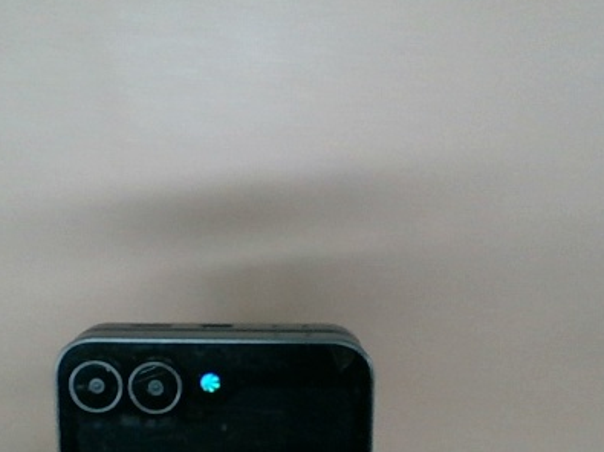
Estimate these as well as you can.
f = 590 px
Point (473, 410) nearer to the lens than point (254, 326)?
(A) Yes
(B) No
(B) No
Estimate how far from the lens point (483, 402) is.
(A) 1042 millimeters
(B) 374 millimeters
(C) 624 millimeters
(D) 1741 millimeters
(B) 374 millimeters
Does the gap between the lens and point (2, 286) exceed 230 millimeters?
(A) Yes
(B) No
(A) Yes
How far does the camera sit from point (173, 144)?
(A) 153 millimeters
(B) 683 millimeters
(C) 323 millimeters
(C) 323 millimeters
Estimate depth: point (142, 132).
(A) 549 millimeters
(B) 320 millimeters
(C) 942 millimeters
(B) 320 millimeters
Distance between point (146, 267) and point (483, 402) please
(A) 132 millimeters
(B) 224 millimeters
(B) 224 millimeters
